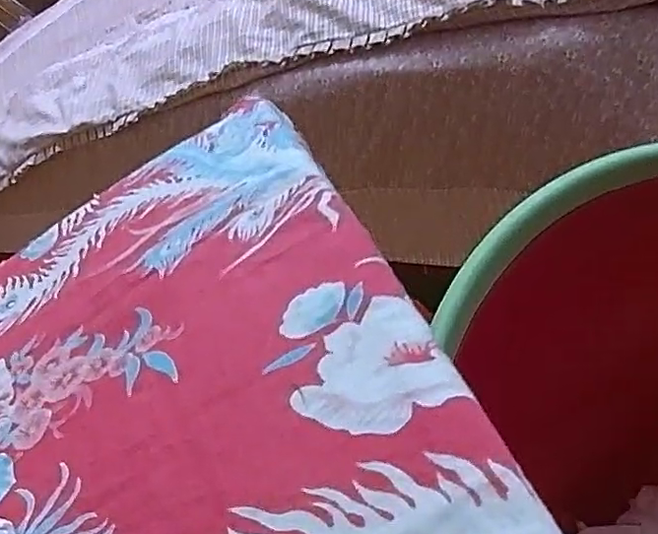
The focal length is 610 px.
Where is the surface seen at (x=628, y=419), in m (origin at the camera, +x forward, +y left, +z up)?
(0.300, -0.168, -0.076)

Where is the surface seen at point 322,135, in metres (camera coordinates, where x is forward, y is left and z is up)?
(0.731, 0.007, 0.162)

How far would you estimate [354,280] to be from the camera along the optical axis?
0.212 m

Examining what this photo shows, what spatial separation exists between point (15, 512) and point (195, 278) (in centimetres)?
12.3

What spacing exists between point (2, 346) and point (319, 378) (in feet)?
0.686

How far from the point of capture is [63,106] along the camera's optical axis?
40.07 inches

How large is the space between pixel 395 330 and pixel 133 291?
0.457 ft

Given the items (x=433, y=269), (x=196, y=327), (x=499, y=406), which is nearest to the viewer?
(x=196, y=327)

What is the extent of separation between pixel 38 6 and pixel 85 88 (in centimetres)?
144.7

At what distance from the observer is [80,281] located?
306 mm

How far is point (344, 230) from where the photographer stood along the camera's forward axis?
0.779 feet

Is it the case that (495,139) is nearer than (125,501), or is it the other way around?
(125,501)

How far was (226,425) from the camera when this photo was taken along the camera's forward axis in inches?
7.31

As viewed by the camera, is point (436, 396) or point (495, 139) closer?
point (436, 396)

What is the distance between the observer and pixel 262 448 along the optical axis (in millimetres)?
172

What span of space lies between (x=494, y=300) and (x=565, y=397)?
0.083 m

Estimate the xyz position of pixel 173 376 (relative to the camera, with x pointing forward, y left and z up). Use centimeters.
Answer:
(21.4, 5.7, -3.9)

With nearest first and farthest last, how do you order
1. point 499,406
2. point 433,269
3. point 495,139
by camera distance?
point 499,406 < point 495,139 < point 433,269

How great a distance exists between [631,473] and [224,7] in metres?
0.796

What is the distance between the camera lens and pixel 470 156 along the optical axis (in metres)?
0.652

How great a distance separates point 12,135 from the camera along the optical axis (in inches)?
44.01

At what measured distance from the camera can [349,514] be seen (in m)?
0.145

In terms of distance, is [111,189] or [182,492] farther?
[111,189]
